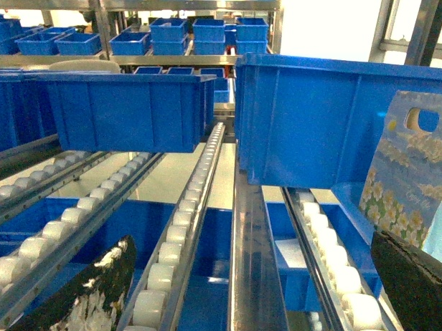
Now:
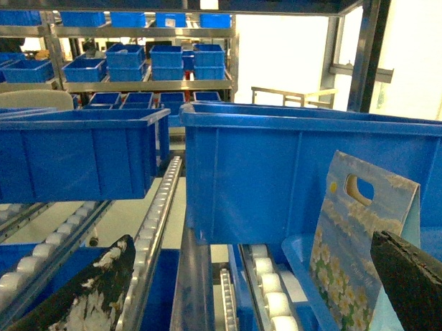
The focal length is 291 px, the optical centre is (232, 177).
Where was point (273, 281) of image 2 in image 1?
[322, 220]
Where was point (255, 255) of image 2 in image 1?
[302, 201]
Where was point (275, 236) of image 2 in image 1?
[324, 182]
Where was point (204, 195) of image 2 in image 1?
[260, 136]
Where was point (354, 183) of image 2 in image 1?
[415, 116]
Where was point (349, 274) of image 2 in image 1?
[404, 202]
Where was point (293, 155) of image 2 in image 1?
[349, 101]
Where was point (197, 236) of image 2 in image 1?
[249, 176]
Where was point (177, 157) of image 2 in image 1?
[220, 124]
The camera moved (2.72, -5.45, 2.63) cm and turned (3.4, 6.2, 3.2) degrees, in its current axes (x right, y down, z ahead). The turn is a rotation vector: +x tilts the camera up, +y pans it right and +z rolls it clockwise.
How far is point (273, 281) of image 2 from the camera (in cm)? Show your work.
Same point in image 1: (322, 220)
Lens distortion: small
With the camera's turn undone = (322, 220) rotated by (-3.4, -6.2, -3.2) degrees = (292, 232)
Parallax in y = 232 − 281 = -49 px
Pixels from centre = 232 − 177 = 55 px
Depth = (focal length × move down − pixels from centre × move ahead) ÷ parallax = (291 × (-5.45) − 55 × 2.63) ÷ (-49) = (-1585.95 − 144.65) ÷ (-49) = -1730.6 ÷ (-49) = 35.3 cm
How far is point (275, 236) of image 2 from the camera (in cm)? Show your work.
Same point in image 1: (324, 182)
Lens distortion: small
With the camera's turn undone = (324, 182) rotated by (-3.4, -6.2, -3.2) degrees = (291, 195)
Parallax in y = 195 − 236 = -41 px
Pixels from centre = 195 − 177 = 18 px
Depth = (focal length × move down − pixels from centre × move ahead) ÷ parallax = (291 × (-5.45) − 18 × 2.63) ÷ (-41) = (-1585.95 − 47.34) ÷ (-41) = -1633.29 ÷ (-41) = 39.8 cm
